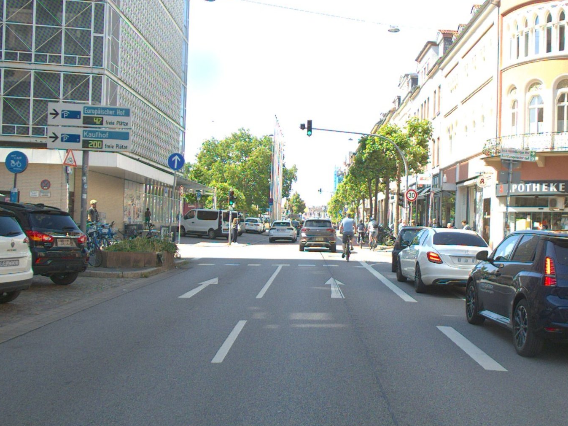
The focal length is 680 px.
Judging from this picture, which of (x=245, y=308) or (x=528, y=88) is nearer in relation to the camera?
(x=245, y=308)

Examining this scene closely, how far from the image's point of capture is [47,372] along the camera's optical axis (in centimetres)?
701

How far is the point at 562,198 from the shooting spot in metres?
34.2

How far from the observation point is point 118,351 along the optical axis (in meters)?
7.95

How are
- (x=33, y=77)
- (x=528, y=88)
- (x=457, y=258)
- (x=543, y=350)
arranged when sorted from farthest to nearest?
(x=33, y=77), (x=528, y=88), (x=457, y=258), (x=543, y=350)

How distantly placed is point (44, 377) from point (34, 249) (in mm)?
7050

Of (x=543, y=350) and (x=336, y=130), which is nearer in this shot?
(x=543, y=350)

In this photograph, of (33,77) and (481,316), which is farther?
(33,77)

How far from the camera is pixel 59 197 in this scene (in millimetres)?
38851

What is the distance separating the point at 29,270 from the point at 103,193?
34.8 m

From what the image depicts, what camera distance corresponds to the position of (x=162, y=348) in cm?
821

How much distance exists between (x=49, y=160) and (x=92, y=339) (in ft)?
105

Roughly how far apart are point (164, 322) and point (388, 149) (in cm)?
3601

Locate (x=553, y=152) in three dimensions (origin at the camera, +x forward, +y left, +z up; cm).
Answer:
(3317, -1343, 285)

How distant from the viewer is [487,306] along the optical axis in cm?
1014

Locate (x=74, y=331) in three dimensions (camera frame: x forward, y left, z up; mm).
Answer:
(9562, 2876, -1555)

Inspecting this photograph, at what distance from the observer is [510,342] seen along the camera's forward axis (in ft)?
29.2

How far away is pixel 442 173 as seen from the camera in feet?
175

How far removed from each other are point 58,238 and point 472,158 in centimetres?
3410

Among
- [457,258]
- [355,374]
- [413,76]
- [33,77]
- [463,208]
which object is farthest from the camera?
[413,76]

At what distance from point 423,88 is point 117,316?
55833 mm

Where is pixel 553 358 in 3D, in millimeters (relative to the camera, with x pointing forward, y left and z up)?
(7841, -3183, -1638)

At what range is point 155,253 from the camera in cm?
1968
